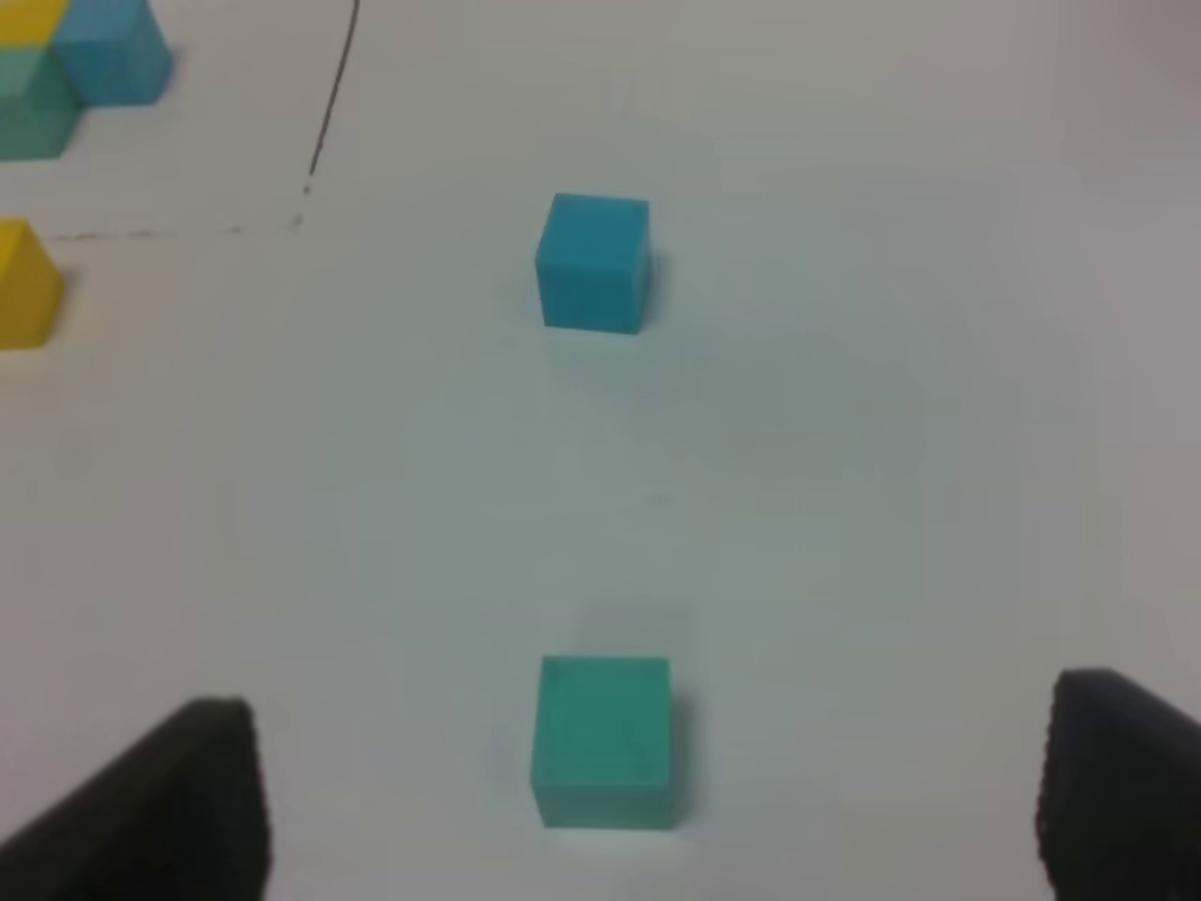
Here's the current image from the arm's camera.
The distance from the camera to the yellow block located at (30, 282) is 45 centimeters.
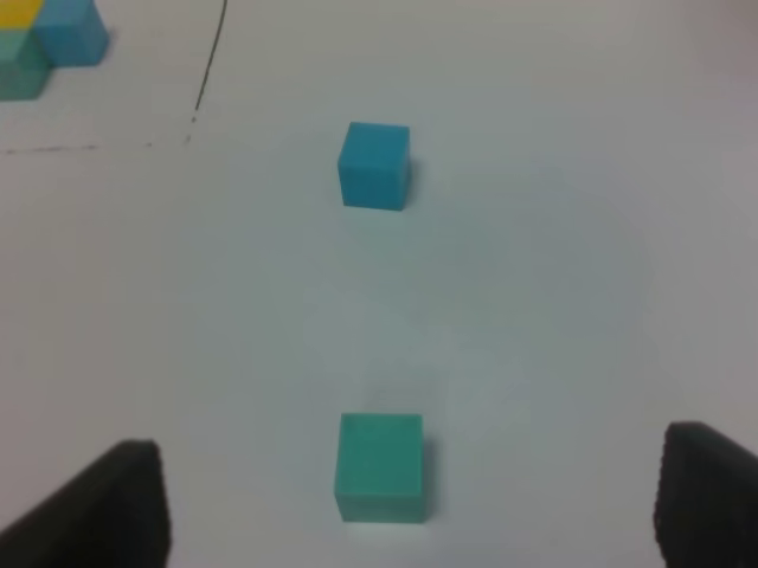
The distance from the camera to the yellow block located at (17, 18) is 52 centimeters.
